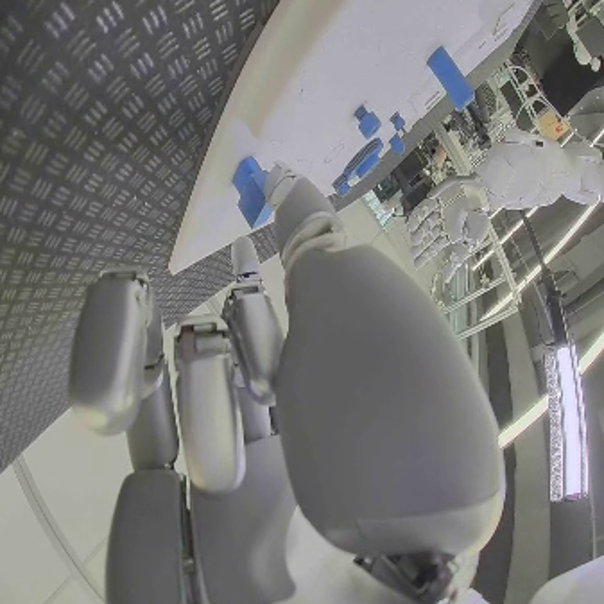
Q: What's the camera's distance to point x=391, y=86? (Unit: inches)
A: Roughly 5 in.
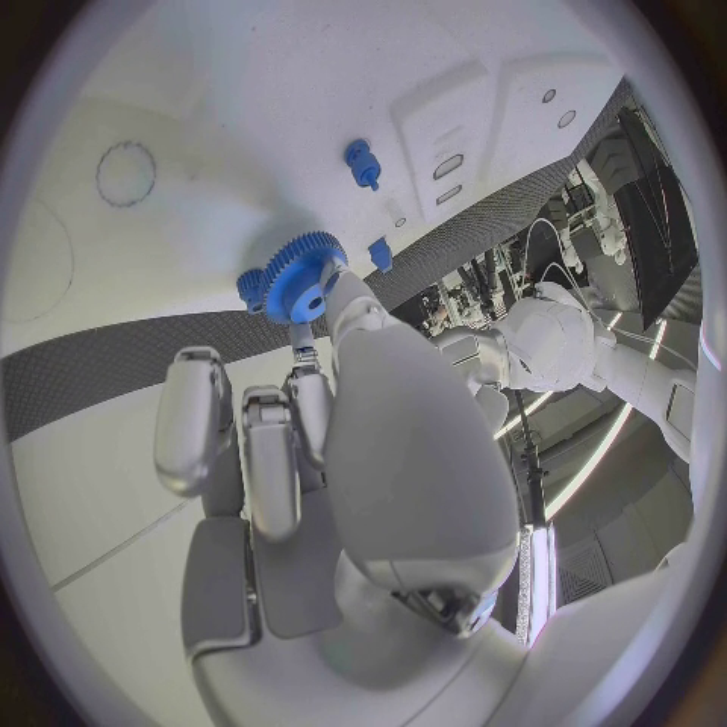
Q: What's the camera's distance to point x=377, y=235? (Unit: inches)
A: Roughly 7 in.
